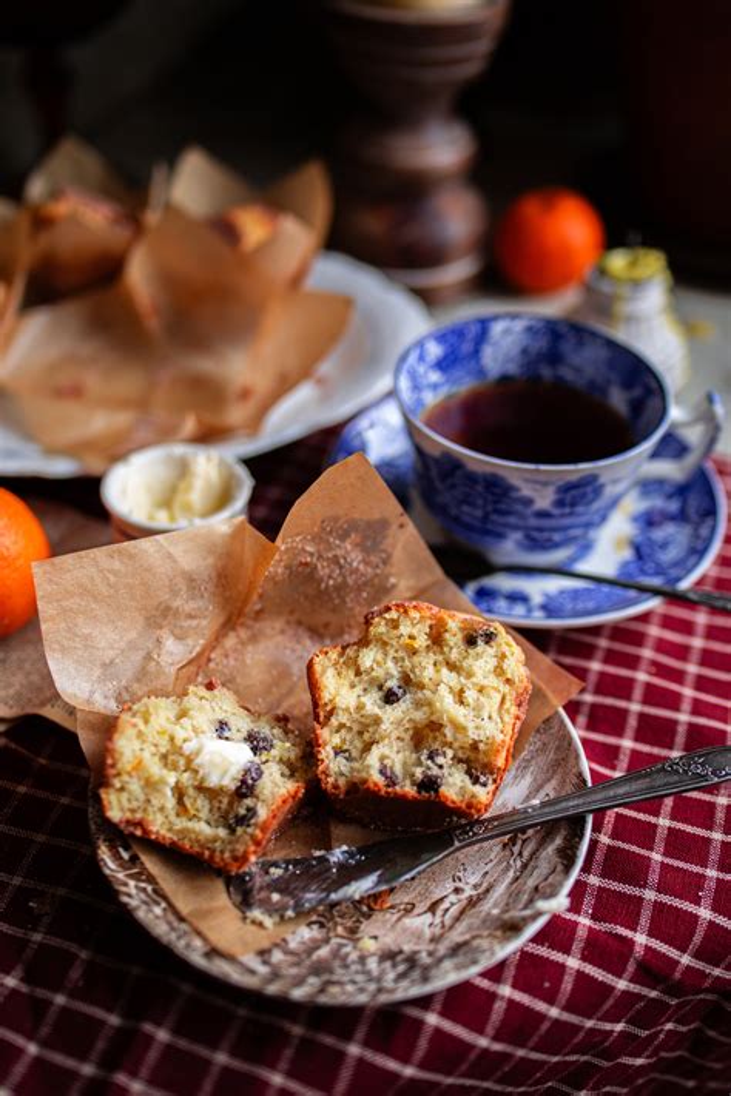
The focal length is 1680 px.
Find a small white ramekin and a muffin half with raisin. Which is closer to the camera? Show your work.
Small white ramekin: pixel (145, 467), depth ≈ 64.7 cm
Muffin half with raisin: pixel (417, 716), depth ≈ 53.8 cm
Depths: 53.8 < 64.7
Answer: muffin half with raisin
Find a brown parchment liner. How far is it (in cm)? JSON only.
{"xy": [242, 640], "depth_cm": 58.1}
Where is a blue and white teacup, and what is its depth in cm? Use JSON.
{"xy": [525, 487], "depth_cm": 60.8}
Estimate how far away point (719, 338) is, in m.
0.876
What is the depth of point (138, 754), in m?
0.517
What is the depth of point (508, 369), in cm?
68.1
